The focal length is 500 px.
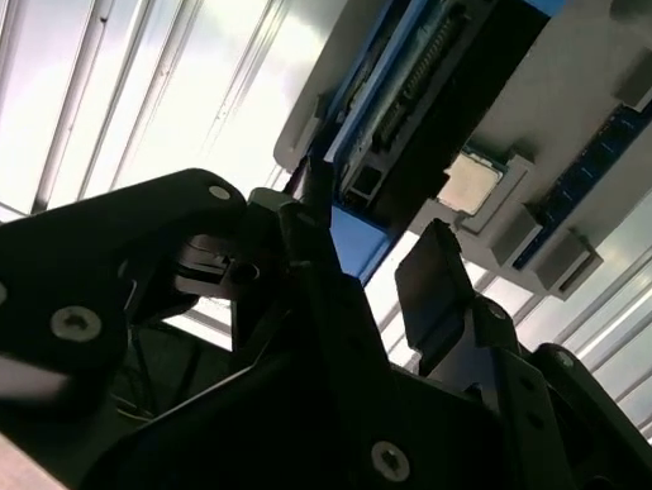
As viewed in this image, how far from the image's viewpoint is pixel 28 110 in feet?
0.973

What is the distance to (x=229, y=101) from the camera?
288 millimetres

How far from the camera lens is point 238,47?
272 millimetres

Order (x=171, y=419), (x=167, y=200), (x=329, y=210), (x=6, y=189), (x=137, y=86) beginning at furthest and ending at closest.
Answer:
(x=6, y=189) → (x=137, y=86) → (x=329, y=210) → (x=167, y=200) → (x=171, y=419)

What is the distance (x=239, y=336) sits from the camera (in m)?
0.104

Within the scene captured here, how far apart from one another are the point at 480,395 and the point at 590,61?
23.5 cm

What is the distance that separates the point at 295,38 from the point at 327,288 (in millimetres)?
215

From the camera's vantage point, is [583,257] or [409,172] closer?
[409,172]

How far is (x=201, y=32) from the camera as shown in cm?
26.9

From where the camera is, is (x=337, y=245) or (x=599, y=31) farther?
(x=599, y=31)

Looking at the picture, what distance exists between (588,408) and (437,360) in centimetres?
3.4

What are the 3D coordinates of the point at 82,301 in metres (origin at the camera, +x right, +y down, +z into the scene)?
(-0.033, 0.008, 0.069)

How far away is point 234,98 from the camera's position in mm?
287

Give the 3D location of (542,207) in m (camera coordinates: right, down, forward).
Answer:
(0.129, -0.023, 0.296)

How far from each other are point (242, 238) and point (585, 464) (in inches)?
3.18

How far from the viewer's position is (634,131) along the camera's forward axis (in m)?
0.252

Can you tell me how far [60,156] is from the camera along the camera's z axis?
31.0 centimetres

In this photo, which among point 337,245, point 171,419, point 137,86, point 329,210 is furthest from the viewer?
point 137,86

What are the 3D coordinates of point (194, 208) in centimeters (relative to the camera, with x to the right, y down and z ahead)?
(-2.5, -0.7, 9.8)

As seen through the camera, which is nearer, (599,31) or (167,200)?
(167,200)

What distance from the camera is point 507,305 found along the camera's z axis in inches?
13.78

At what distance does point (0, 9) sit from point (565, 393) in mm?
319

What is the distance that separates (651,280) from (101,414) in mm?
367
